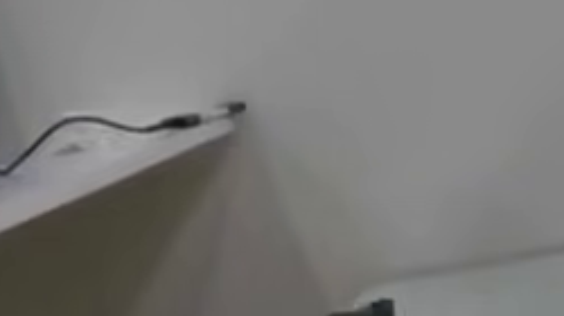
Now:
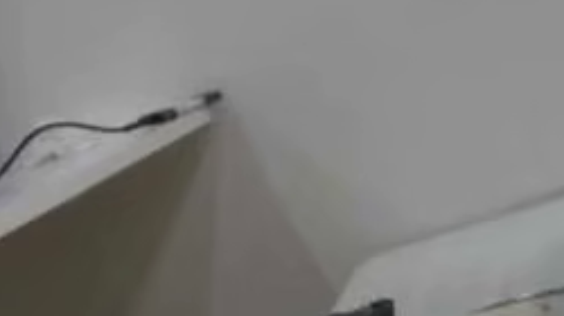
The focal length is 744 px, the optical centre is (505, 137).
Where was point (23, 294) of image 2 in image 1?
[26, 279]
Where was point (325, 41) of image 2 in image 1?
[356, 67]
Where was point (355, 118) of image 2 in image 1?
[376, 146]
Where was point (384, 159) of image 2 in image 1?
[400, 190]
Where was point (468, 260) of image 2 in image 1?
[471, 304]
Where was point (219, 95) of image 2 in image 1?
[243, 107]
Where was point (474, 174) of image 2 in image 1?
[487, 217]
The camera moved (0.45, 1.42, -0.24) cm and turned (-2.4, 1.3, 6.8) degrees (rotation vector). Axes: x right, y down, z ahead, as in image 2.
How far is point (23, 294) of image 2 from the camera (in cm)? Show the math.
In image 1: (26, 279)
Lens distortion: too large to triangulate
Estimated depth ≈ 85.4 cm
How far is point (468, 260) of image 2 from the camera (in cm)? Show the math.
In image 1: (471, 304)
Lens distortion: small
With the camera's turn undone = (471, 304) rotated by (2.4, -1.3, -6.8) degrees = (473, 276)
Shift in y = 276 - 260 = 16 px
Pixels from centre = 276 - 137 = 139 px
Depth = (focal length * move down - pixels from centre * move ahead) / shift = (744 * 1.42 - 139 * (-0.24)) / 16 = (1056.48 - (-33.36)) / 16 = 1089.84 / 16 = 68.1 cm
